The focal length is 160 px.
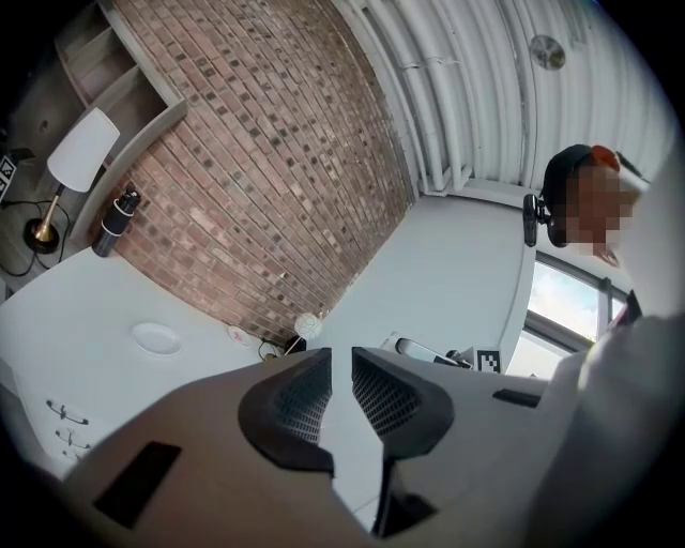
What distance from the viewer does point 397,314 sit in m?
1.040

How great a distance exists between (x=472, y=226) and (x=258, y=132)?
1.663 m

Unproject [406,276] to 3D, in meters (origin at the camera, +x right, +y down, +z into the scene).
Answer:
(0.498, 0.035, 1.168)

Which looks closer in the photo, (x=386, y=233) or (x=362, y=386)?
(x=362, y=386)

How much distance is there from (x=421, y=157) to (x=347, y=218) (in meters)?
0.873

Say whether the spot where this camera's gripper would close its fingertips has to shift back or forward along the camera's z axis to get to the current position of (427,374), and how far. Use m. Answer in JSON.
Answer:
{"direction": "back", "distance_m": 0.045}

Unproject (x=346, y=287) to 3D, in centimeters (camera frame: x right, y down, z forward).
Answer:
(4.9, 12.1, 126.9)

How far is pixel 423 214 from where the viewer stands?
1.442 meters

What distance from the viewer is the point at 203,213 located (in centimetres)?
52.6

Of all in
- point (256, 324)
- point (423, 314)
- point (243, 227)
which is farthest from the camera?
point (423, 314)

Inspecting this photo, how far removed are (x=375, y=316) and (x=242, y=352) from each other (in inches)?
33.00

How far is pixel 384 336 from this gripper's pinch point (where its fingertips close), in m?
0.993

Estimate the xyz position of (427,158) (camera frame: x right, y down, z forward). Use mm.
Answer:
(776, -1005, 1162)

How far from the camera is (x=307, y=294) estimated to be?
3.407ft

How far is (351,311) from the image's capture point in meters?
1.173

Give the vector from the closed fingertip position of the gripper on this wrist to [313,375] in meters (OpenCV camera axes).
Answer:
(-0.024, 0.008, -0.023)

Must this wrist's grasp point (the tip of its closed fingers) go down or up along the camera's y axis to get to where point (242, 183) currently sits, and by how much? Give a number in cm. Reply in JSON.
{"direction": "up", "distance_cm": 43.4}

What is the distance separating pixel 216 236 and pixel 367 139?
1074 mm

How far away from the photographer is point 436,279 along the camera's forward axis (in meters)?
1.064

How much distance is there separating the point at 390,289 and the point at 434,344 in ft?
1.568

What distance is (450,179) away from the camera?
1.229 metres

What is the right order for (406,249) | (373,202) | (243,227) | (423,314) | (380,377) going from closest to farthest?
(380,377) → (243,227) → (423,314) → (373,202) → (406,249)

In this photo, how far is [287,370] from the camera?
0.245ft

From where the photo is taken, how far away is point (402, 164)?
122.7cm

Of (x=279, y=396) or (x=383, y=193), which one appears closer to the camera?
(x=279, y=396)

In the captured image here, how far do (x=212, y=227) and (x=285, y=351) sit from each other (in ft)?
2.719

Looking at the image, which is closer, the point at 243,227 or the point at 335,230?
the point at 243,227
